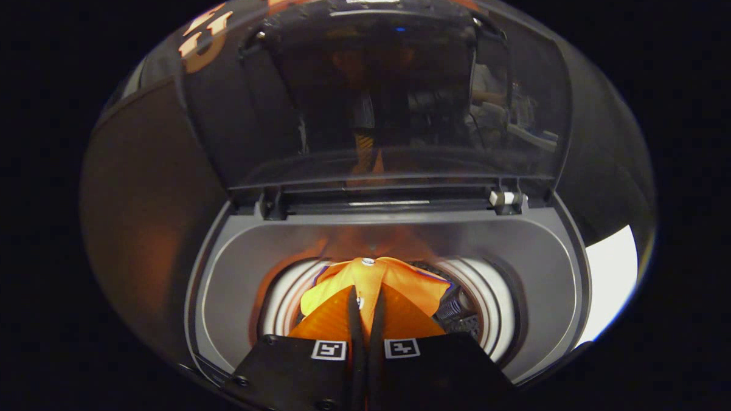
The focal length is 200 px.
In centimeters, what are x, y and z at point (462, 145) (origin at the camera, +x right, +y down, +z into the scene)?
(8.5, -6.0, 14.9)

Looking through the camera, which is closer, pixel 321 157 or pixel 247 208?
pixel 321 157

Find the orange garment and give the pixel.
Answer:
[367, 286]

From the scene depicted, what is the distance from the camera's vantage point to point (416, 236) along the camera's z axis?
16.9cm

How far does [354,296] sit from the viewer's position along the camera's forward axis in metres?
0.117

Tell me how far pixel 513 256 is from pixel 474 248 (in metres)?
0.052

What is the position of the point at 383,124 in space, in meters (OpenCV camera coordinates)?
(0.015, -0.076, 0.147)

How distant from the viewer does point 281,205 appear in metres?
0.176

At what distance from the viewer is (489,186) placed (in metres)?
0.162

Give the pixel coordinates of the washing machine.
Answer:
(538, 269)

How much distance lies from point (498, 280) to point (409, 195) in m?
0.168

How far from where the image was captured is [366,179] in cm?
17.4

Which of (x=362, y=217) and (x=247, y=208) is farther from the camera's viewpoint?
(x=247, y=208)

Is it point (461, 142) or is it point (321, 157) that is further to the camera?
point (321, 157)

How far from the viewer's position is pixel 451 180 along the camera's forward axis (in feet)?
0.547

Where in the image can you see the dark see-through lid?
[373, 92]

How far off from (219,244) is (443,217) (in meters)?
0.223

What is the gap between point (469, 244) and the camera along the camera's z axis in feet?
0.569

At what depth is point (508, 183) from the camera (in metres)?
0.156

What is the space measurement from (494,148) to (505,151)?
0.013m
